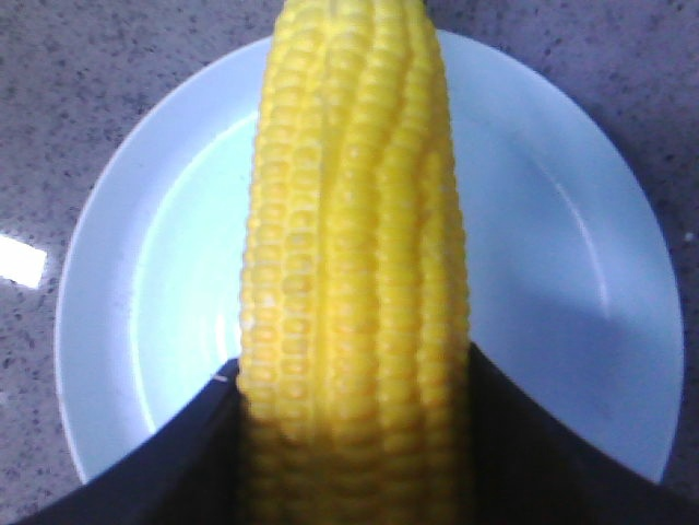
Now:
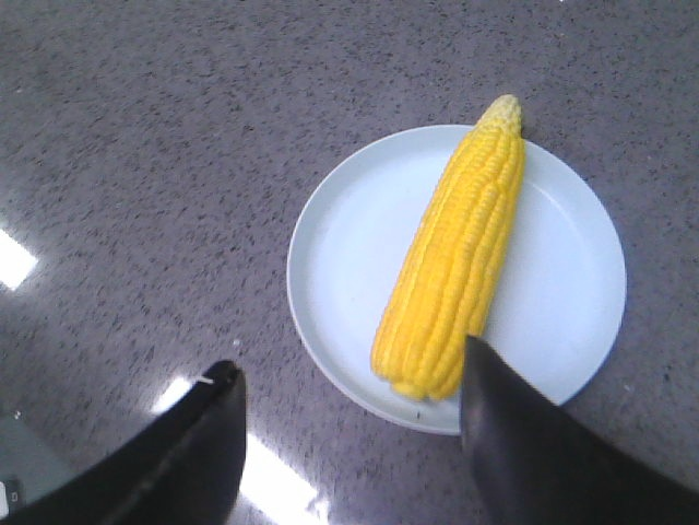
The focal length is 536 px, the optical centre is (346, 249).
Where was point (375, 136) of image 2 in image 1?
[168, 88]
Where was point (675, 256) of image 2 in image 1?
out of view
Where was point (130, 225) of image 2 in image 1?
out of view
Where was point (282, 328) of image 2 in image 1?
hidden
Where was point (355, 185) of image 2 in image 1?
[155, 195]
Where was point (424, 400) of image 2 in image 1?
out of view
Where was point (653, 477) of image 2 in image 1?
on the gripper
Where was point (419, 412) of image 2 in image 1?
out of view
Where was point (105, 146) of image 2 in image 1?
out of view
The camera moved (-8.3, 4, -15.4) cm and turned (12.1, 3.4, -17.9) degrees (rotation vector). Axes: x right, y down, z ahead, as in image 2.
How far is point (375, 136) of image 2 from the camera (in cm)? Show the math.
In image 1: (168, 88)
Lens distortion: small
Without the rotation = (168, 88) rotated by (-12.1, -3.4, 17.9) degrees = (182, 153)
Disparity in x = 182 - 375 = -193 px
Pixels from centre = 182 - 346 = -164 px
Depth = (focal length × move right - pixels from centre × move ahead) / disparity = (536 × (-8.3) - (-164) × (-15.4)) / (-193) = (-4448.8 - 2525.6) / (-193) = -6974.4 / (-193) = 36.1 cm
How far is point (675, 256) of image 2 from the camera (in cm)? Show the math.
In image 1: out of view, so can't triangulate
Estimated depth ≈ 30.9 cm
